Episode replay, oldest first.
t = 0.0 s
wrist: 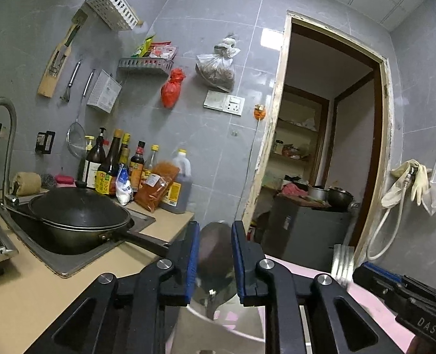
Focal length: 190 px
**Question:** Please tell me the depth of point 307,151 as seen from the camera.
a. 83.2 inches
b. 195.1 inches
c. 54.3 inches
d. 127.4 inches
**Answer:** a.

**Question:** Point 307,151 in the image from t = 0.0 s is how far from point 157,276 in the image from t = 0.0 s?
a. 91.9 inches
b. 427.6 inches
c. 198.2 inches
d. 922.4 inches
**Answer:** a.

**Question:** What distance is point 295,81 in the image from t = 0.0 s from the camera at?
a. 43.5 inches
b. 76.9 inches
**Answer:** b.

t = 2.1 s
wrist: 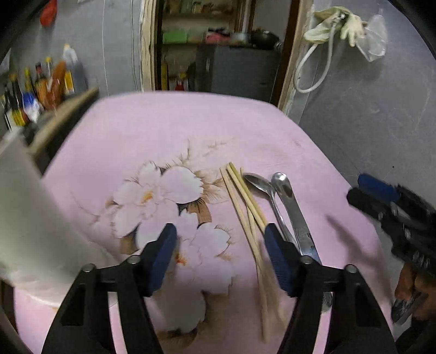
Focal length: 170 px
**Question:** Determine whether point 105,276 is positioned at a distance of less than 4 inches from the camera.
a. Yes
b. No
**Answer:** a.

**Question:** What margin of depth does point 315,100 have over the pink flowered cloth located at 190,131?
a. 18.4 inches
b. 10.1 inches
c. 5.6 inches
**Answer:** a.

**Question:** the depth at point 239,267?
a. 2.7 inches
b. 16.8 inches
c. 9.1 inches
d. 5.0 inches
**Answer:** d.

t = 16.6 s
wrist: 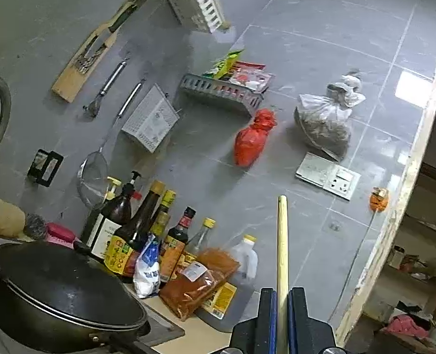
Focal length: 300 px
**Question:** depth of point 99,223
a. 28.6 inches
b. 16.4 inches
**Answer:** a.

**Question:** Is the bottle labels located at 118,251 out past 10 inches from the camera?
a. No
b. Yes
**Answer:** b.

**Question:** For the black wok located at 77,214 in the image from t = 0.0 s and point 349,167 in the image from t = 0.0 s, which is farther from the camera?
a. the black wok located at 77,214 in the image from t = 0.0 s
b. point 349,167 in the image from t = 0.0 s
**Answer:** b.

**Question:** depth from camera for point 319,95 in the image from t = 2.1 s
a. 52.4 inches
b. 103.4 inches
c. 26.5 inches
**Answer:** c.

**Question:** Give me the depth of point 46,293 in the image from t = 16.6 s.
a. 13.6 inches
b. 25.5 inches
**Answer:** a.

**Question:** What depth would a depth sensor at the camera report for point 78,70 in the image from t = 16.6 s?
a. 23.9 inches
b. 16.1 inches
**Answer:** a.

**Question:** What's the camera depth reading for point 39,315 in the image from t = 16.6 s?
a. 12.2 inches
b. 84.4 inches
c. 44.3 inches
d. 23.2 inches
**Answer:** a.

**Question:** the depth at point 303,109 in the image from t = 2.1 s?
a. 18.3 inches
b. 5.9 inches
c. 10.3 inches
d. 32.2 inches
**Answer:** d.

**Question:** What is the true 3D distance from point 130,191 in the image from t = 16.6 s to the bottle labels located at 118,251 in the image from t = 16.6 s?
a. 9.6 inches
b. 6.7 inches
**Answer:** b.

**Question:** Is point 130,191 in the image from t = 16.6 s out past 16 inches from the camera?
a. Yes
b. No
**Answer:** a.

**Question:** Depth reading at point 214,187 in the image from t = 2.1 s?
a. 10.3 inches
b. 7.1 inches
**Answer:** b.

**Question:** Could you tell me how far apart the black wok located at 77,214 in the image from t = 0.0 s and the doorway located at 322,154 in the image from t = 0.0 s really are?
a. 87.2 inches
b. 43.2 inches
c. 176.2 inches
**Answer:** a.

